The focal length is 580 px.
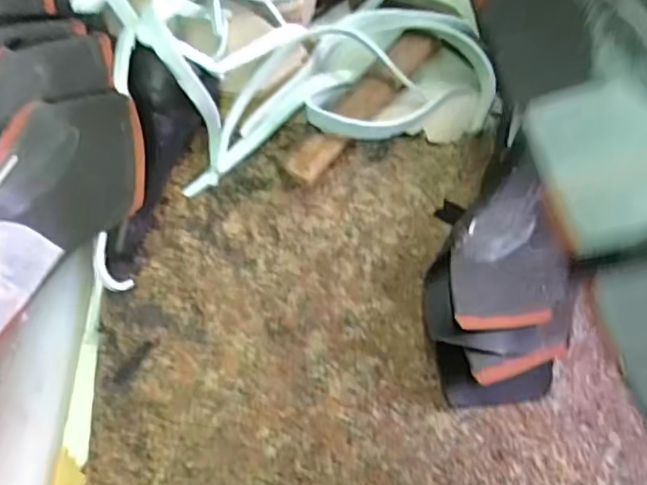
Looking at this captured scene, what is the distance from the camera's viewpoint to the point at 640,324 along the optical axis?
24.7 centimetres

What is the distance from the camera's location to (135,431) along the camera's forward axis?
1.079 feet

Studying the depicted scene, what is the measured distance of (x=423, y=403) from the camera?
339 millimetres

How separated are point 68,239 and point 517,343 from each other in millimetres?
280

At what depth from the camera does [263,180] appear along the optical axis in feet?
1.271

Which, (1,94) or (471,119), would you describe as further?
(471,119)

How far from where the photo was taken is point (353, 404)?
0.338 metres

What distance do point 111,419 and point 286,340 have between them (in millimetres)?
112

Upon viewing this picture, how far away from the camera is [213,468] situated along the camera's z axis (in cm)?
32.4

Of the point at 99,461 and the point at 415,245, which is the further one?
the point at 415,245

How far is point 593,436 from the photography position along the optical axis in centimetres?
33.5

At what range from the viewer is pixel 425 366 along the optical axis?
34.7 centimetres

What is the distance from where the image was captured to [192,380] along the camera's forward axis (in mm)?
341

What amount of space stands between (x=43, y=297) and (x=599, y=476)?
1.115ft

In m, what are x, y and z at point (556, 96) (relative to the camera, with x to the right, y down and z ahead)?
(0.108, -0.067, 0.272)

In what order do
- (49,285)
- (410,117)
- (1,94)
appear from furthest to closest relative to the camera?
1. (410,117)
2. (49,285)
3. (1,94)

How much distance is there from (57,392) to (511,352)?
271 millimetres

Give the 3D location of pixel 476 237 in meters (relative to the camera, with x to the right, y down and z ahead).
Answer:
(0.091, -0.003, 0.351)

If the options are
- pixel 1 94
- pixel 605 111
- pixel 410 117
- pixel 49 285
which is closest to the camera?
pixel 605 111

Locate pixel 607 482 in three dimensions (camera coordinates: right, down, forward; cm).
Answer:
(15.6, 13.2, 32.6)

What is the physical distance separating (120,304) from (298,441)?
0.451 ft

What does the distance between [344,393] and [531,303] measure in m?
0.122
